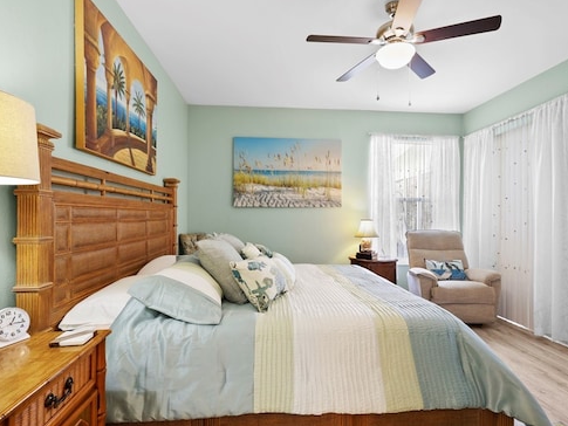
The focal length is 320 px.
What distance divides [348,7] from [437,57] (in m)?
1.18

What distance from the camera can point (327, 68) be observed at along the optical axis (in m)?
3.21

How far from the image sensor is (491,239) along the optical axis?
12.9 feet

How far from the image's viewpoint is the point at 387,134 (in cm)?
449

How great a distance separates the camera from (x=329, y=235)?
4.40 metres

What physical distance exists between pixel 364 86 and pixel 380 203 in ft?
5.25

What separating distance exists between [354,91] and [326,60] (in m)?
0.88

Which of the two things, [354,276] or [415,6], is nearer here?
[415,6]

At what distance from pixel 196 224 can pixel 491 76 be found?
3.84 meters

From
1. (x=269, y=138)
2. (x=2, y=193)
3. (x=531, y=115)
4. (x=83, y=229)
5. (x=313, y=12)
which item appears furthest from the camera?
(x=269, y=138)

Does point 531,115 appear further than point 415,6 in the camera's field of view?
Yes

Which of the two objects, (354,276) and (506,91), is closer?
(354,276)

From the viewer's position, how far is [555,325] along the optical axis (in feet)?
9.64

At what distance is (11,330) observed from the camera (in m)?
1.14

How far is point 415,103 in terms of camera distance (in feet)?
13.7

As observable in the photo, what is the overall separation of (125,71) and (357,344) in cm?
232

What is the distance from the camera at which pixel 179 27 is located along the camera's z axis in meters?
2.58

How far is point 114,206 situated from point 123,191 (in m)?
0.22

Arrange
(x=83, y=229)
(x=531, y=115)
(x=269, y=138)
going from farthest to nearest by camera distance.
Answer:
(x=269, y=138), (x=531, y=115), (x=83, y=229)

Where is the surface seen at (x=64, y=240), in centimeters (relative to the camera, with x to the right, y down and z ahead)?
(-102, 13, 154)

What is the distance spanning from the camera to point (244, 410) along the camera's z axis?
1411mm

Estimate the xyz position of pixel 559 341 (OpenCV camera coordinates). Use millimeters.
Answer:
(2657, 1238, 2979)

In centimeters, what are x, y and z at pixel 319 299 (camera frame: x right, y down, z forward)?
(22, 53, 195)
